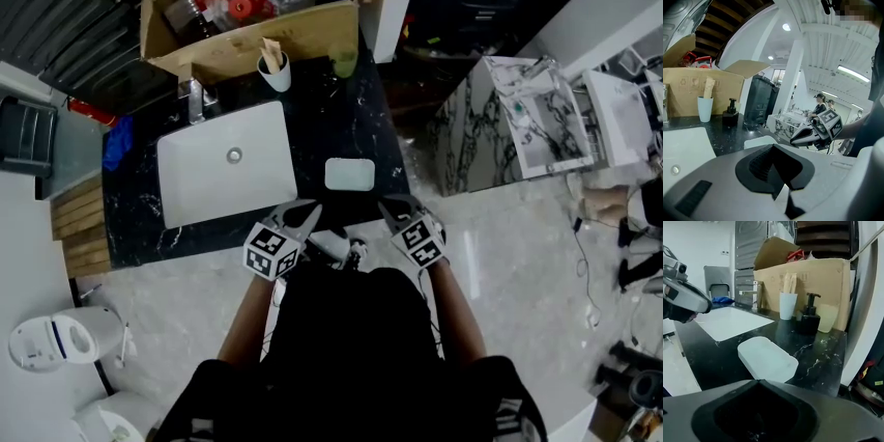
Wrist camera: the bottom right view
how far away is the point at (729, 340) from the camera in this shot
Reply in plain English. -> Around 28.0 cm.
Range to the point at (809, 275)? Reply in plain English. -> 39.9 cm or so.
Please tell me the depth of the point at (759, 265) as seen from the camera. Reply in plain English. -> About 61.3 cm.
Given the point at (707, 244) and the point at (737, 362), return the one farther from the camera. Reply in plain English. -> I think the point at (707, 244).
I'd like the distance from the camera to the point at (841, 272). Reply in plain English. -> 32.0 cm or so.
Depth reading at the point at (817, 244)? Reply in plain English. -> Its depth is about 149.3 cm.
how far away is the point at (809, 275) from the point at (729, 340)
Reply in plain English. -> About 39.7 cm.
